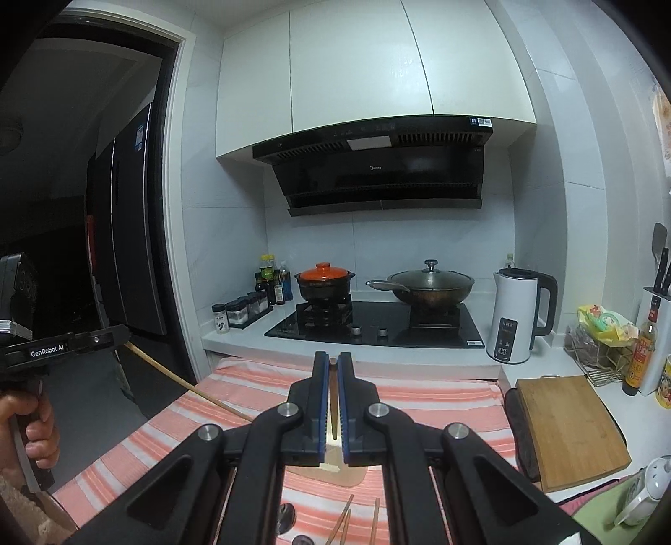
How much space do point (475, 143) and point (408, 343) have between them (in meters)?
0.775

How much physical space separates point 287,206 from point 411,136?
760mm

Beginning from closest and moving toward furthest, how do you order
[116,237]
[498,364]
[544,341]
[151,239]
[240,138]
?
[498,364], [544,341], [151,239], [240,138], [116,237]

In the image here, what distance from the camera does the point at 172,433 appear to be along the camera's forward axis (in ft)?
1.557

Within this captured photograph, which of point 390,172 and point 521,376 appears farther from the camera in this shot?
point 390,172

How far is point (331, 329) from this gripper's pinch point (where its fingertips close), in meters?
0.818

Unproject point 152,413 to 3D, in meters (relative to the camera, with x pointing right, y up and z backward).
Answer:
(-1.196, -0.826, -1.269)

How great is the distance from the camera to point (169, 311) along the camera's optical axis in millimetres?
849

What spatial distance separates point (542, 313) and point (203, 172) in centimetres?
131.7

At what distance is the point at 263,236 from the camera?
135.1 centimetres

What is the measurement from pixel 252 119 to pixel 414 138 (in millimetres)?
642

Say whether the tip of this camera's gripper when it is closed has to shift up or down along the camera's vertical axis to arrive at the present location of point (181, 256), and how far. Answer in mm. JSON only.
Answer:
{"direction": "up", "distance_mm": 157}

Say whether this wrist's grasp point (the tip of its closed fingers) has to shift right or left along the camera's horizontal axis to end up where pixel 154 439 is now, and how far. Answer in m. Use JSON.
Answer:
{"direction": "left", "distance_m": 0.434}

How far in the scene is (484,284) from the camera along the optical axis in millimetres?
1079

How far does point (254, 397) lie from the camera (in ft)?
2.108

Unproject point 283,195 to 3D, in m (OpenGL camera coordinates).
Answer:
(-0.255, 0.505, -1.304)

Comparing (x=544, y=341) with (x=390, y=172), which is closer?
(x=544, y=341)

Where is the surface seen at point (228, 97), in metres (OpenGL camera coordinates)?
(-0.460, 0.865, -0.853)

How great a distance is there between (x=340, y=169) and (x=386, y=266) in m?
0.510

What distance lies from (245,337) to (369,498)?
0.727 meters

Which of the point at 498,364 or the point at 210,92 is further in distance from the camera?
the point at 210,92

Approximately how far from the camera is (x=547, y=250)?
0.649 meters

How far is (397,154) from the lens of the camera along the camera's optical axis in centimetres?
88.8

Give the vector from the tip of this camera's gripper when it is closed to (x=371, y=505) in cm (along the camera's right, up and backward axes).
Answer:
(6.7, -32.5, -18.6)

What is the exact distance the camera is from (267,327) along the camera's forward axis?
1009mm

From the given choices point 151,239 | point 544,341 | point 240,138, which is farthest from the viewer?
point 240,138

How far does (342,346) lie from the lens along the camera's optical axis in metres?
0.805
